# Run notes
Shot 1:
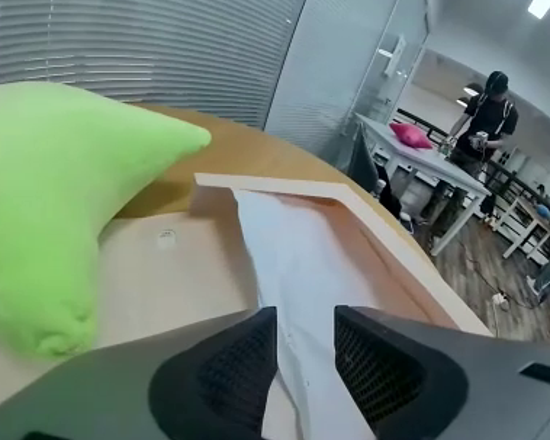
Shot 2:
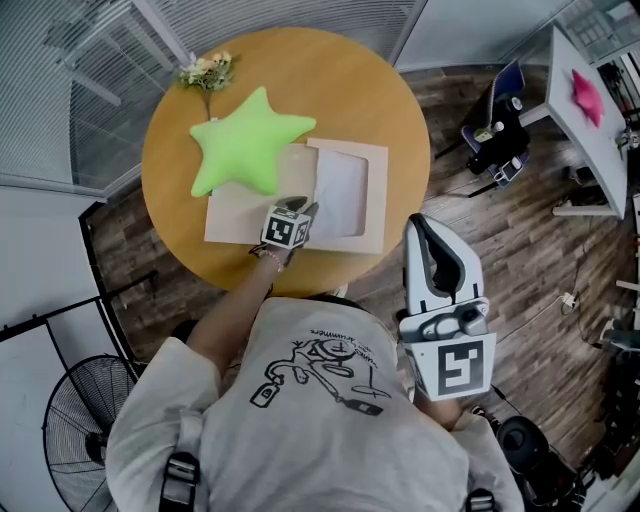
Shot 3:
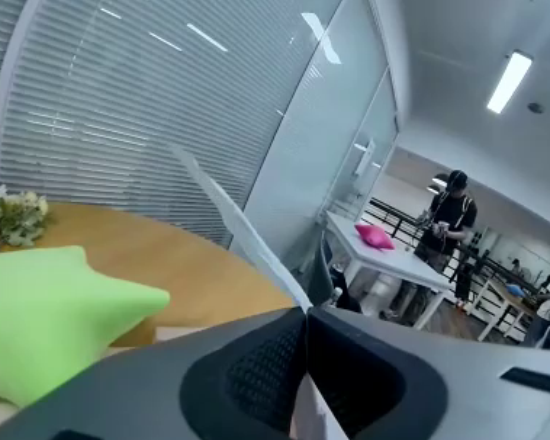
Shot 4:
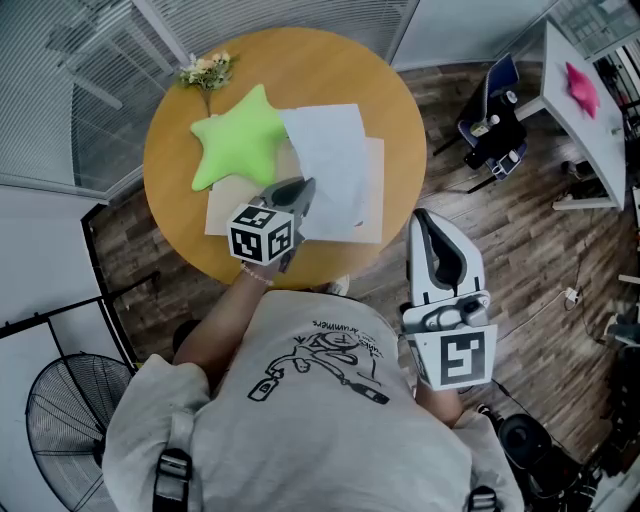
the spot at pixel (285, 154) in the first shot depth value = 0.540 metres
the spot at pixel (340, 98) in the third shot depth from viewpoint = 1.545 metres
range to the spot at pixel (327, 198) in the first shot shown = 0.291 metres
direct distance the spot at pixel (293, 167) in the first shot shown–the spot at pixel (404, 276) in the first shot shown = 0.350 metres
